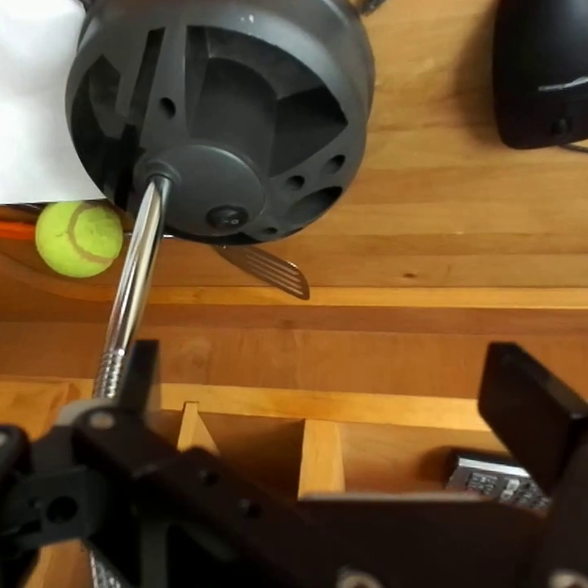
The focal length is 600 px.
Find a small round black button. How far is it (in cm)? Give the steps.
Location: (226, 217)
Opposite edges: (206, 218), (247, 218)
Span in pixels = 247 - 206 = 41 px
Real span ≈ 2.2 cm
Distance = focal length · real span / span in pixels = 600 · 2.2 / 41 = 32.2 cm
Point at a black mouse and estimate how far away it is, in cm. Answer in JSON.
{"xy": [565, 73], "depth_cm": 28.1}
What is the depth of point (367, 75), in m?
0.313
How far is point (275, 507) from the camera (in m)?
0.085
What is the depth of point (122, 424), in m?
0.114
